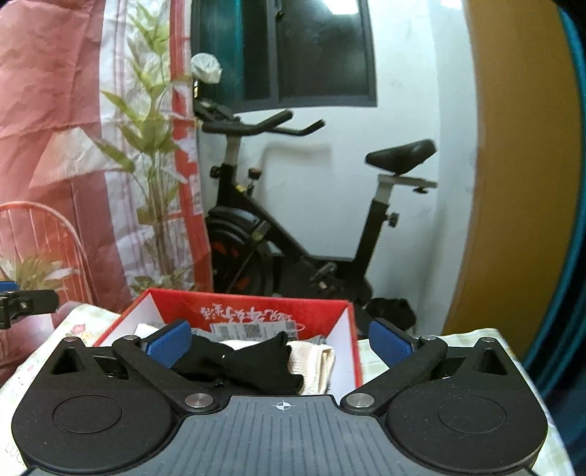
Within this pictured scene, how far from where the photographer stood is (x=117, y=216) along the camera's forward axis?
0.655m

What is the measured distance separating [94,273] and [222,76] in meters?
1.316

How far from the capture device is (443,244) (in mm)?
869

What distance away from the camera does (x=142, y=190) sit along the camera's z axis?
0.725 metres

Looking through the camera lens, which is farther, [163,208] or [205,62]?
[205,62]

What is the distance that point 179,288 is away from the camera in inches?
36.39

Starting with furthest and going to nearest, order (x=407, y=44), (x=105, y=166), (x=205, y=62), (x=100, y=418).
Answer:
(x=205, y=62)
(x=407, y=44)
(x=105, y=166)
(x=100, y=418)

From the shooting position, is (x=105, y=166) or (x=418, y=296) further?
(x=418, y=296)

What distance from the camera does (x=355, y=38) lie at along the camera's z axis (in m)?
0.969

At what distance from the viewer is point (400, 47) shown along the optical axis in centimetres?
81.8

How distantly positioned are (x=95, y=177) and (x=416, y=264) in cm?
128.1

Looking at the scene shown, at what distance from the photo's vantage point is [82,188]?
1.746 feet

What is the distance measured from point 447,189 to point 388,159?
0.301 metres

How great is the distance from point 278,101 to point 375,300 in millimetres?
1106

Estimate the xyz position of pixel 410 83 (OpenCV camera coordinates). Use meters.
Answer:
(0.539, -0.717, 0.876)

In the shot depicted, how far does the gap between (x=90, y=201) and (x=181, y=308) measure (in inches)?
17.00

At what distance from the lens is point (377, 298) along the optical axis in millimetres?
1285

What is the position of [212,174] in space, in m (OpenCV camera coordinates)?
(-0.277, -0.331, 1.047)

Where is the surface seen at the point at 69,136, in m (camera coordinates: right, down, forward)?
(-0.503, -0.285, 0.457)

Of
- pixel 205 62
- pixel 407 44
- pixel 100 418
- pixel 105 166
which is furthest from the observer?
pixel 205 62

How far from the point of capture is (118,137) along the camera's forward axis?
0.601m

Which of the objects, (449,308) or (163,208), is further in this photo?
(163,208)

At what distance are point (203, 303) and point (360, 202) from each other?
3.131ft
